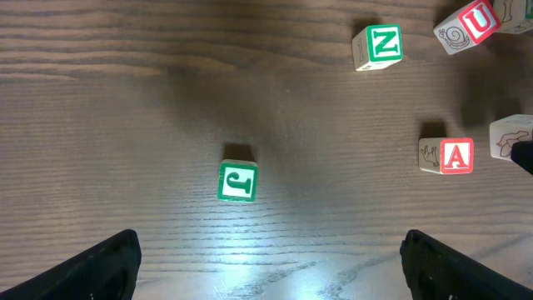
Quick check: fingertips to the green-printed cube at (x=237, y=179), along the approach axis, how far (centimeters)? Answer in JSON.
Answer:
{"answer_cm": 10.9}
Is the arm lined up on the green-printed cube at (x=237, y=179), give or take 3 centimeters? Answer in JSON.
Answer:
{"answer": false}
